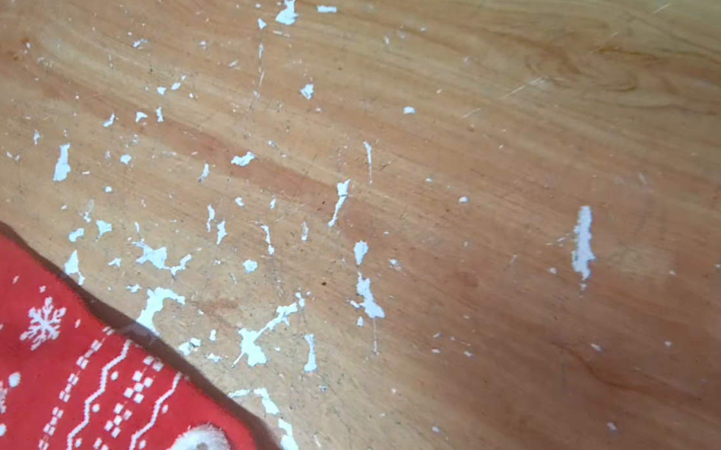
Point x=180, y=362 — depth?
It's 19.0 centimeters away.
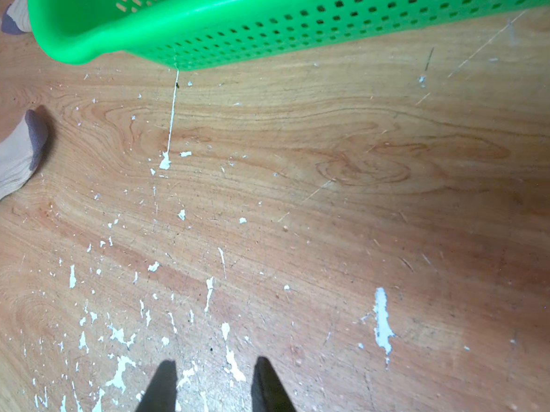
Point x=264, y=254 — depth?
It's 19.6 centimeters away.
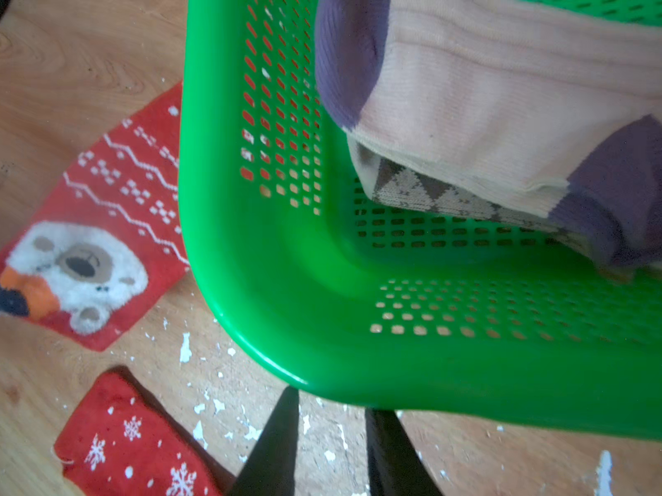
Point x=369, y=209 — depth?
It's 15.9 centimeters away.
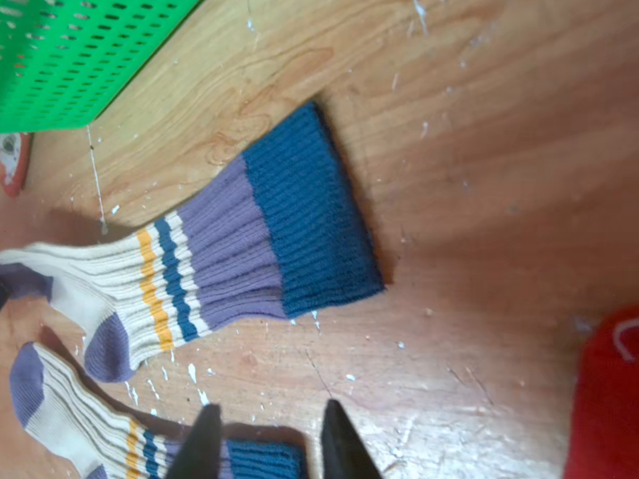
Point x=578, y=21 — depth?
It's 10.2 centimeters away.
